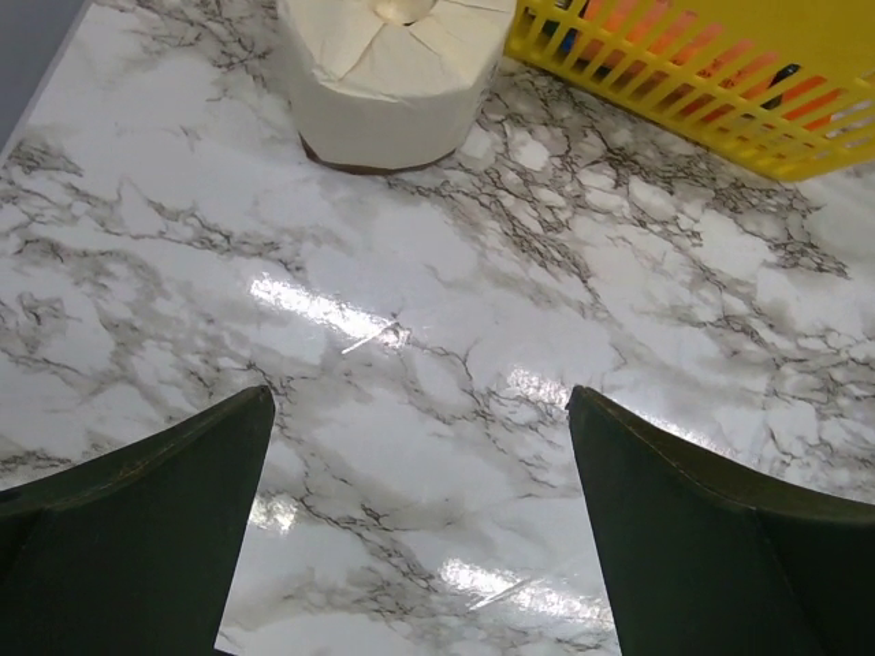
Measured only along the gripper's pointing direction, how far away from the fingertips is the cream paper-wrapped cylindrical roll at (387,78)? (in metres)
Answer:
The cream paper-wrapped cylindrical roll at (387,78): 0.160 m.
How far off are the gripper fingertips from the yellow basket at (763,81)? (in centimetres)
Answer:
Looks like 28.6 cm.
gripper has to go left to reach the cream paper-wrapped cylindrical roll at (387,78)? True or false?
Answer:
True.
